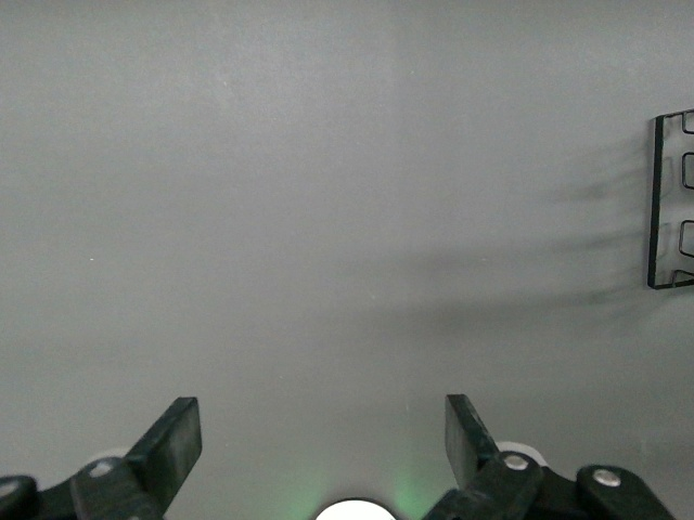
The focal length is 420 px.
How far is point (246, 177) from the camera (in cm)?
54.0
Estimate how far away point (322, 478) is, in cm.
65.7
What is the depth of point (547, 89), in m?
0.507
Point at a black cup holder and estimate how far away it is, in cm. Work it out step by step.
Pixel: (671, 200)
Edge pixels: (670, 114), (670, 287)
Apparent size = 287 - 114 = 173 px
Physical size ≈ 22.6 cm
Depth = focal length × physical size / apparent size = 420 × 22.6 / 173 = 54.9 cm
